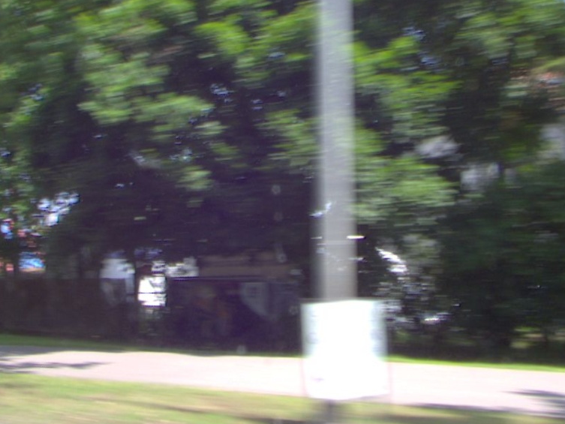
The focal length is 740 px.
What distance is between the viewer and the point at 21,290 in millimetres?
25108

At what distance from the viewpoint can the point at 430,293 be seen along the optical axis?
1634 cm

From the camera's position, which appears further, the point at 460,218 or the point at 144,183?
the point at 460,218

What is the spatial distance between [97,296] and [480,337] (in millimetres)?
12240

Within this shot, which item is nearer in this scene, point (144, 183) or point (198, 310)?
point (144, 183)

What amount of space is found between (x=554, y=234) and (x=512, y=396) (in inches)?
328

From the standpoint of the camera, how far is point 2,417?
23.0ft

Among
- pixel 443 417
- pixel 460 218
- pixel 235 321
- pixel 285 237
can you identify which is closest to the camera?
pixel 443 417

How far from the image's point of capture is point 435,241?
15961 mm

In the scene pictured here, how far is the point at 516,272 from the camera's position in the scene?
584 inches

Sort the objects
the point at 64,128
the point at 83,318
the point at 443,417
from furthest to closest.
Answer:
the point at 83,318 > the point at 64,128 > the point at 443,417

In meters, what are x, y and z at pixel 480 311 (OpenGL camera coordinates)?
(4.41, -2.18, -16.88)

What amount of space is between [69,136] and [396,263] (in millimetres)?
8310

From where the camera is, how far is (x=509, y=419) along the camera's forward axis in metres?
7.37

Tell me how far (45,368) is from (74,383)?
5.28 ft

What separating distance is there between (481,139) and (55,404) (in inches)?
415

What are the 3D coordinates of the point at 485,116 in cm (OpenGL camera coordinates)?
(399, 179, -1526)

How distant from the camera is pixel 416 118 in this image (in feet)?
43.3

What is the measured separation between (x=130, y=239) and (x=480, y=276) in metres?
7.45

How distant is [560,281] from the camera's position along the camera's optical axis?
14.7m

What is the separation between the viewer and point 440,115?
15376mm

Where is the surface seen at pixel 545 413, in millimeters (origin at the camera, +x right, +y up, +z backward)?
(2700, -2002, -7728)

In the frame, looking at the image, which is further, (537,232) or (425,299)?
(425,299)
